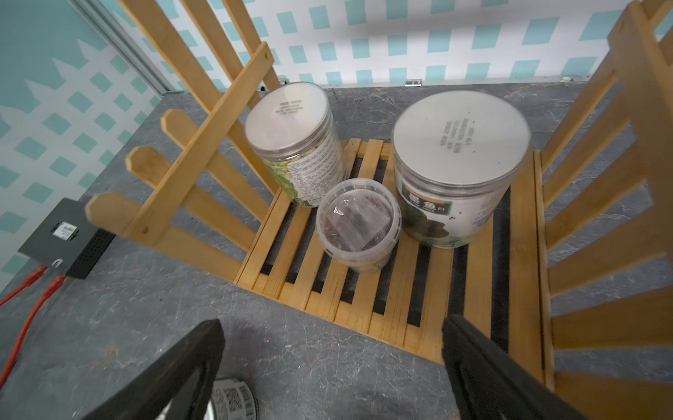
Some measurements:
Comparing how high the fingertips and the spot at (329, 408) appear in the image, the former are higher.
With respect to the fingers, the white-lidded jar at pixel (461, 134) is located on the right.
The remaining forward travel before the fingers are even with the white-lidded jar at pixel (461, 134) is 0.102 meters.
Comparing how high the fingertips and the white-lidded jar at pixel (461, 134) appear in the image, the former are lower.
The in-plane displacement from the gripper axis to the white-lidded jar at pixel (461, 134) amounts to 0.087 meters to the right and 0.055 meters up.
